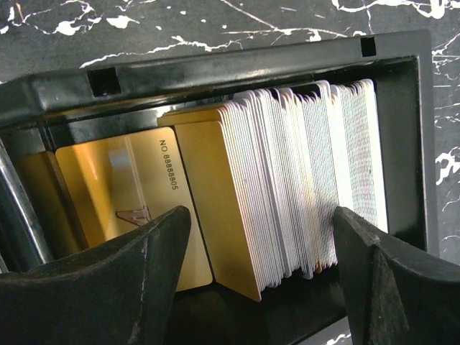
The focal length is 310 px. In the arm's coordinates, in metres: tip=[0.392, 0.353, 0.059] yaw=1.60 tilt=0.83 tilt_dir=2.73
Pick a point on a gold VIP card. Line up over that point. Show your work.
Gold VIP card: at (123, 174)
Spot straight below the gripper: (259, 212)
Gap right in the picture ≈ -0.057 m
Gap up in the picture ≈ 0.020 m
Picture right, in the arm's axes = (cos(yaw), sin(yaw)) = (cos(1.60), sin(1.60)) = (-0.029, 1.000)
Picture up, in the arm's axes = (-sin(yaw), cos(yaw)) = (-1.000, -0.029)
Move = gap right × picture right + gap up × picture up = -0.057 × (-0.029, 1.000) + 0.020 × (-1.000, -0.029) = (-0.018, -0.058) m
Goal = tip + move = (0.392, 0.353) + (-0.018, -0.058) = (0.374, 0.295) m
Distance to move = √((-0.018)² + (-0.058)²) = 0.061 m
Lined up before the move (within 0.02 m)? 0.061 ≥ 0.02, so no
